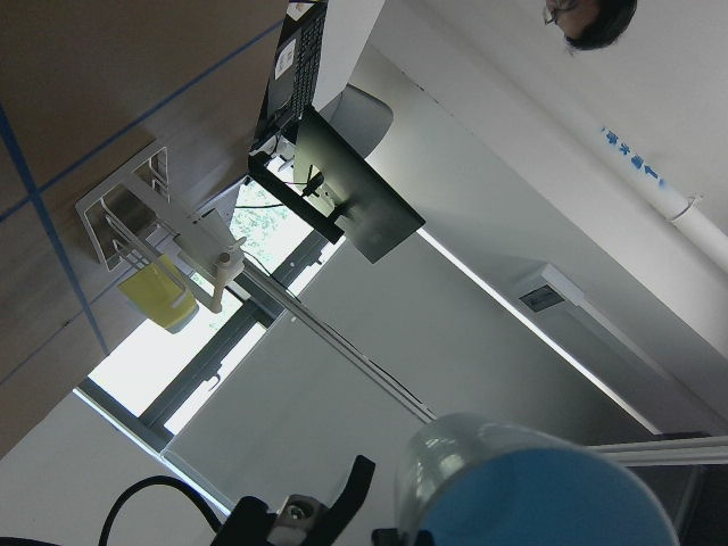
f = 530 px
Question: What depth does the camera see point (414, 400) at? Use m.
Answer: 1.42

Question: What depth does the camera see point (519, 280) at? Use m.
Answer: 2.82

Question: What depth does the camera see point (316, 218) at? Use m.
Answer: 1.23

